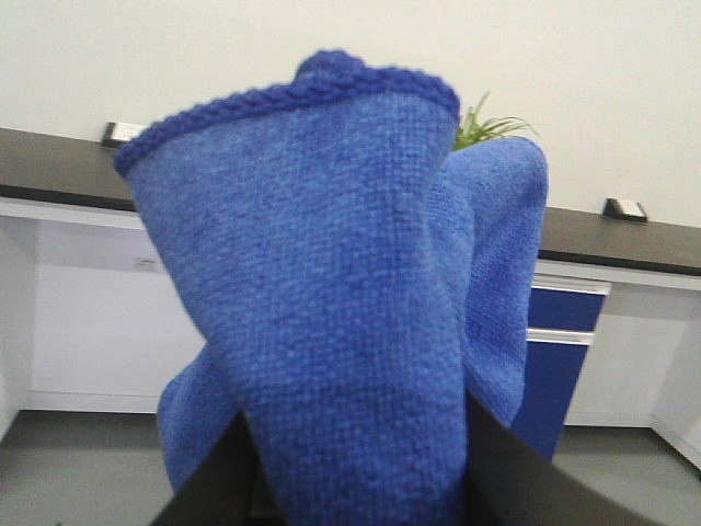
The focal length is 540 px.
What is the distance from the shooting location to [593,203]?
83.29 inches

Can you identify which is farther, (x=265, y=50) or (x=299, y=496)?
(x=265, y=50)

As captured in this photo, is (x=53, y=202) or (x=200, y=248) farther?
(x=53, y=202)

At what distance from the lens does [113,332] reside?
1.556 metres

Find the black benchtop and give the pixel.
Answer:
[44,164]

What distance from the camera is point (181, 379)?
13.6cm

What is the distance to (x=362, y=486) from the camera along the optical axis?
80mm

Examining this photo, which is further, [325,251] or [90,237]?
[90,237]

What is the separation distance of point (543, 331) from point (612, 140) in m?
0.995

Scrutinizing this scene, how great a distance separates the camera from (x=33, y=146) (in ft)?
4.796

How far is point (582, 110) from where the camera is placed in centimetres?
200.2

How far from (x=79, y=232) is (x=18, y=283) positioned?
0.640 feet

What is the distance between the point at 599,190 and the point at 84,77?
6.061ft

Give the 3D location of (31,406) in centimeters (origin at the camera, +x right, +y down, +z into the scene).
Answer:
(-90.9, 46.1, 156.2)

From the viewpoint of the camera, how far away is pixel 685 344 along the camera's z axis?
2.025 metres

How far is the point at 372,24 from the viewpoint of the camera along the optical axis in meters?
1.780

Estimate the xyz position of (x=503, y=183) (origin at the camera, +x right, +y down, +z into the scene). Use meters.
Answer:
(0.038, -0.015, 0.135)

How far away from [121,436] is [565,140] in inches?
70.28
